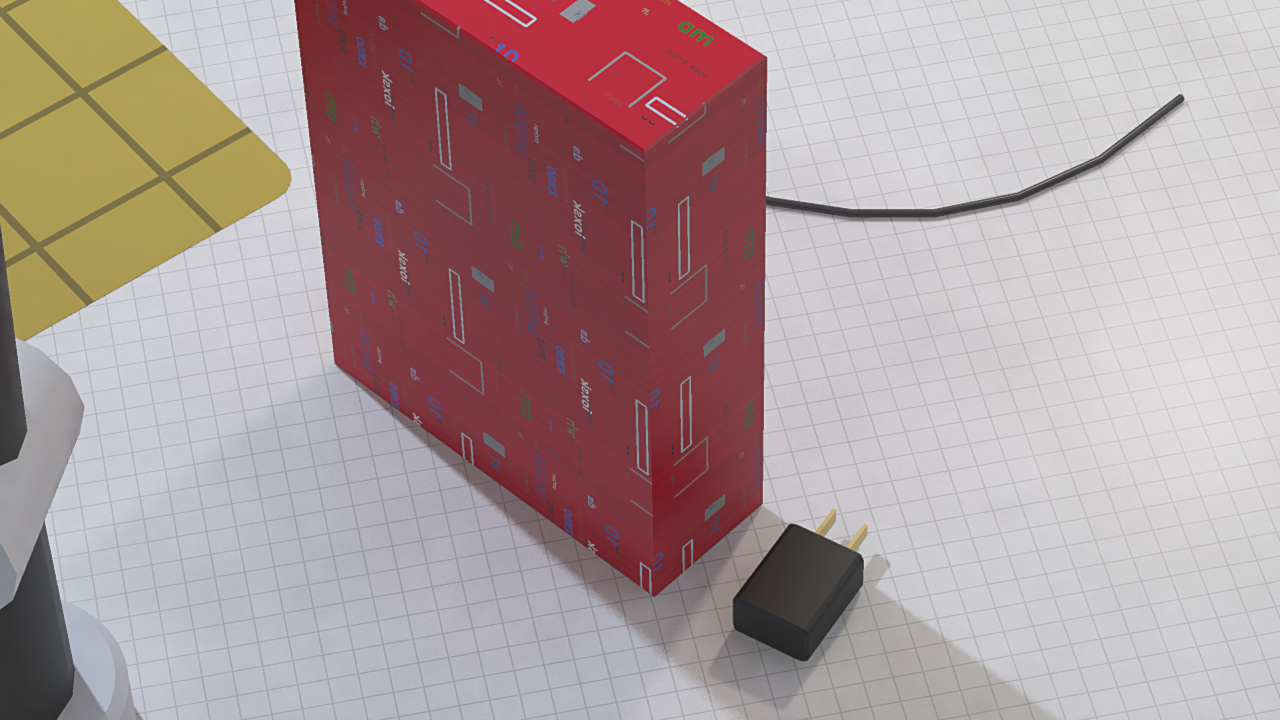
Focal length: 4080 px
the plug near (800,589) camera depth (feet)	5
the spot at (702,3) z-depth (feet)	5
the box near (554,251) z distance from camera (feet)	4
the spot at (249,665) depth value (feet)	5
